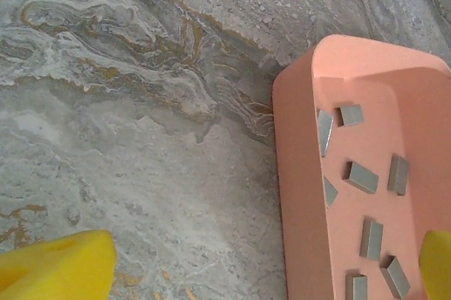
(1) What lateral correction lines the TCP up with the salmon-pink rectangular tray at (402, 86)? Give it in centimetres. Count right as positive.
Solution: 10.0
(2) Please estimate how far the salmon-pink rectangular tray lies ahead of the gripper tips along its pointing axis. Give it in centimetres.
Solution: 17.0
